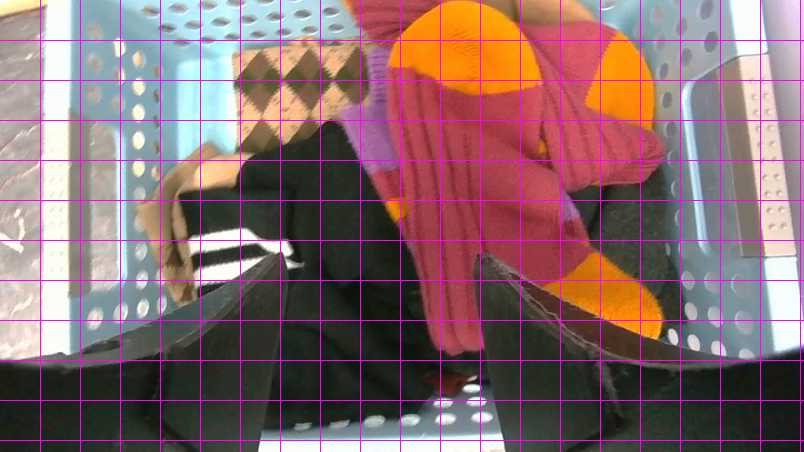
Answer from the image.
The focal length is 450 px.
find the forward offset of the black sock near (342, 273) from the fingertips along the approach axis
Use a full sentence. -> The axial distance from the jaws to the black sock near (342, 273) is 2.8 cm.
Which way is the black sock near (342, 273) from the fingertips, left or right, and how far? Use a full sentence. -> The off-center distance of the black sock near (342, 273) from the gripper centerline is 1.8 cm left.
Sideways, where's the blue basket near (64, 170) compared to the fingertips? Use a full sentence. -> Lining my fingers up with the blue basket near (64, 170) takes a sideways move of 13.4 cm left.
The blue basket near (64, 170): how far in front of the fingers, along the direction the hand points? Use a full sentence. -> The fingertips would draw even with the blue basket near (64, 170) after a forward move of 5.1 cm.
